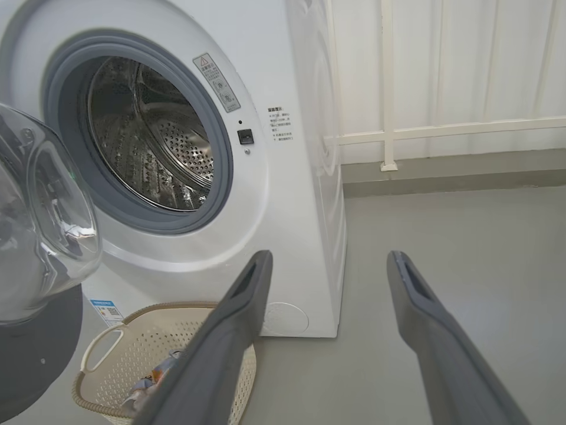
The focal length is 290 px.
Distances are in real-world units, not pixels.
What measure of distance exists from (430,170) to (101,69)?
1087 mm

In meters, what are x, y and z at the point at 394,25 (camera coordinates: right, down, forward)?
(0.389, -0.658, 0.971)

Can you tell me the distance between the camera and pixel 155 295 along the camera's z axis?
64.5 cm

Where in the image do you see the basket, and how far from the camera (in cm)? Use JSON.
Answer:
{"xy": [138, 348], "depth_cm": 62.1}

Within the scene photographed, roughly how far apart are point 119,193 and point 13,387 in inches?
13.64

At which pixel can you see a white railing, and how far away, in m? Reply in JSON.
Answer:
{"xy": [503, 124], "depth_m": 0.969}

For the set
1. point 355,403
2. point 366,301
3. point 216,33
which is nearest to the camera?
point 216,33

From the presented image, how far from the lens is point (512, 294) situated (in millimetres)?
608

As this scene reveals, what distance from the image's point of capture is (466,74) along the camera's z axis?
96.6 cm

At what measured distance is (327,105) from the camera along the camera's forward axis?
0.599 meters

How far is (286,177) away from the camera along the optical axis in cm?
43.2

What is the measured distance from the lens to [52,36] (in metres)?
0.420

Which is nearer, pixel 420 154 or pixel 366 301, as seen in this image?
pixel 366 301

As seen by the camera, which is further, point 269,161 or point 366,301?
point 366,301

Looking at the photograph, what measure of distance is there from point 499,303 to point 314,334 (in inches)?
16.63

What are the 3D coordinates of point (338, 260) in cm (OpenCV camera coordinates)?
(13.0, 11.3, 67.3)

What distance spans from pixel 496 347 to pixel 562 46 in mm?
1033

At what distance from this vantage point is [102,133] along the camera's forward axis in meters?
0.567

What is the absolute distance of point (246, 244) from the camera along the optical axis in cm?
51.7
